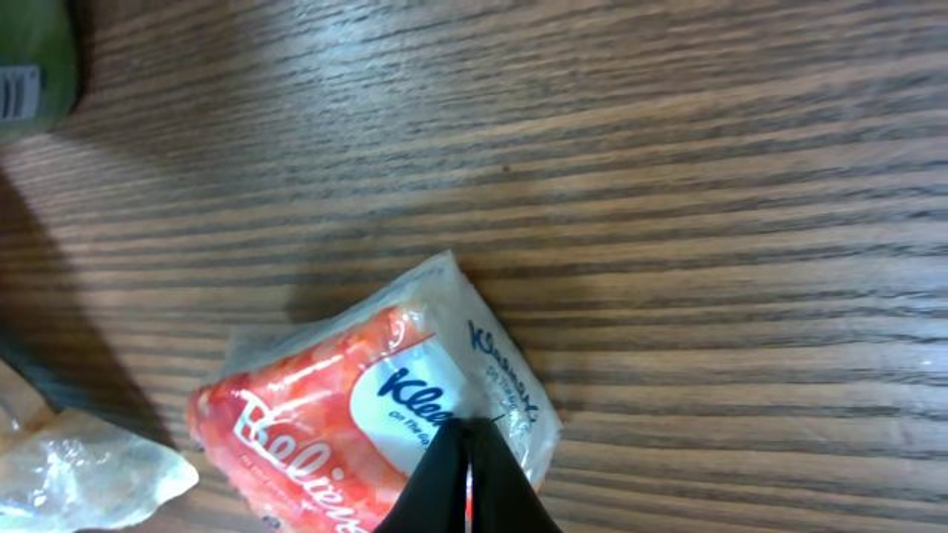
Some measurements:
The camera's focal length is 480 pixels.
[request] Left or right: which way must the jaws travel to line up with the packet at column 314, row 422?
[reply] left
